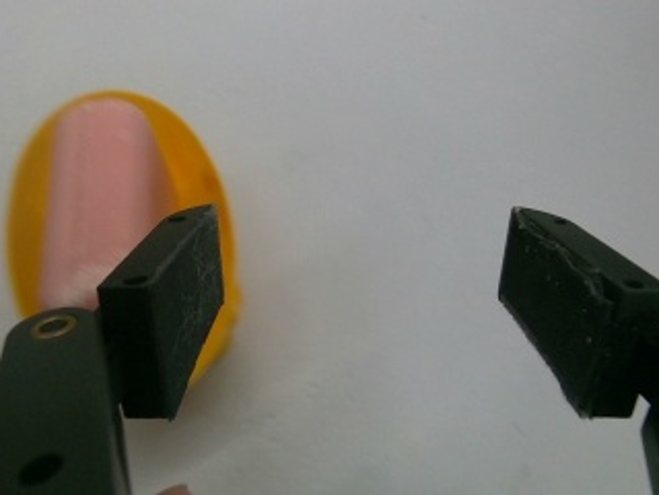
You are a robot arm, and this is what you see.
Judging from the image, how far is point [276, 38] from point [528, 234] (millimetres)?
about 259 mm
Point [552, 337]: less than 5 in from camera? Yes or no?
yes
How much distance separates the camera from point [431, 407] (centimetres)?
about 19.2 cm
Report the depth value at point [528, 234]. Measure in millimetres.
about 97 mm
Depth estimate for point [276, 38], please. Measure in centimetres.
about 30.1 cm
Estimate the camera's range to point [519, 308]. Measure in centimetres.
about 10.0 cm
